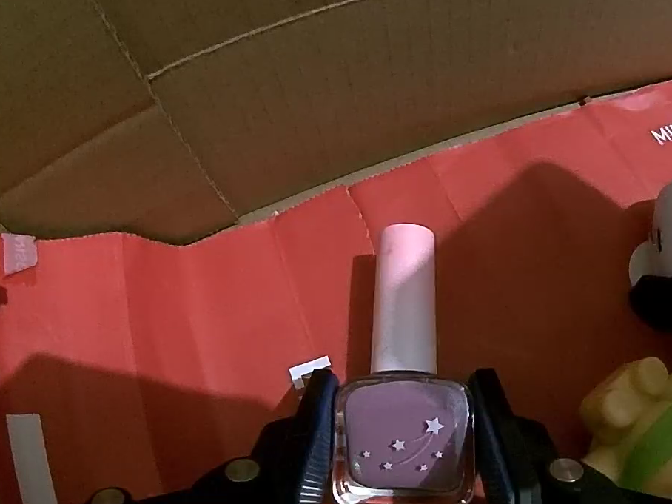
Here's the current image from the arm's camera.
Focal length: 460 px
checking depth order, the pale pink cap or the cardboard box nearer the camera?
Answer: The cardboard box is closer.
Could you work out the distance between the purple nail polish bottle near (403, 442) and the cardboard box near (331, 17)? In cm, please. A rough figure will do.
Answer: Straight line: 10 centimetres.
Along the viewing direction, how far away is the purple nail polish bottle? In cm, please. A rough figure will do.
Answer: 10 centimetres.
